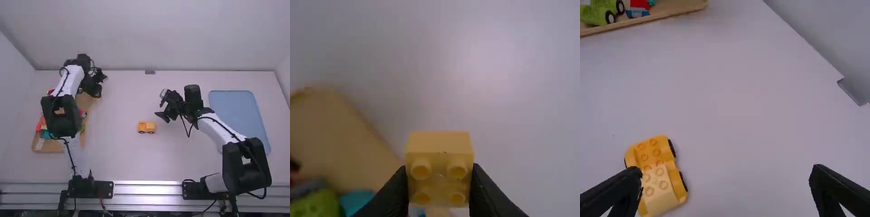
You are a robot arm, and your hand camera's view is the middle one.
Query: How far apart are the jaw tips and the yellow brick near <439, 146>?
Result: about 0.020 m
